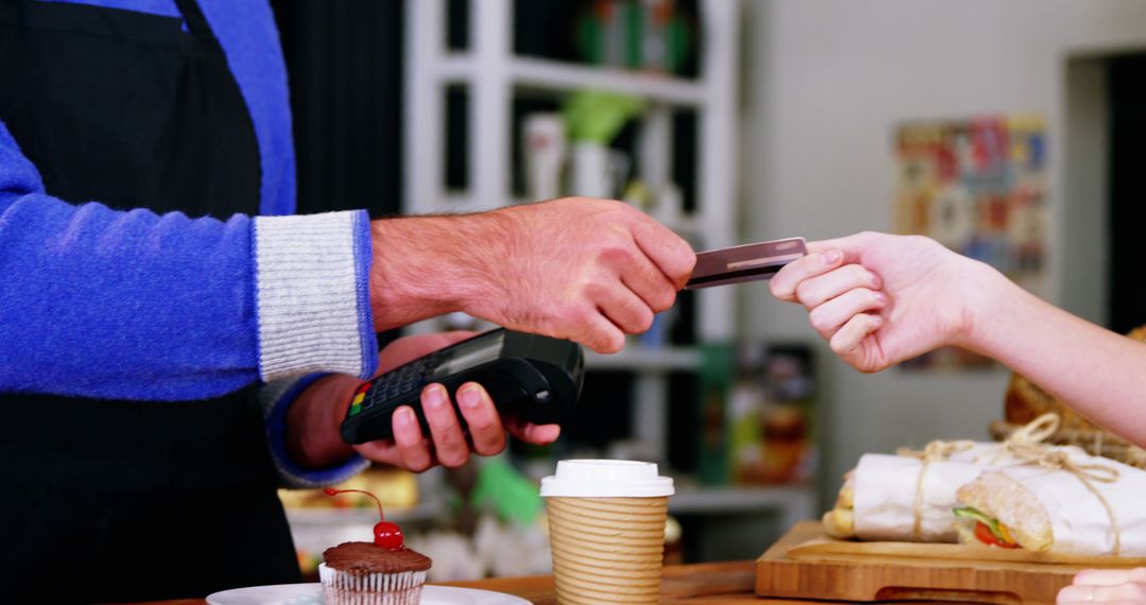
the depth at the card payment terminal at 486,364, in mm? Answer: About 1385 millimeters.
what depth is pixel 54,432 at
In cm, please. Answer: About 146.8 centimeters.
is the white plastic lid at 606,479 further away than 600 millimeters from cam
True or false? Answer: True.
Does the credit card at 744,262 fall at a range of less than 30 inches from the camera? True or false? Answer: False.
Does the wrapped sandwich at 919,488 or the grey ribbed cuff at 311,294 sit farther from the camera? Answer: The wrapped sandwich.
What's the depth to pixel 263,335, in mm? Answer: About 1269 millimeters.
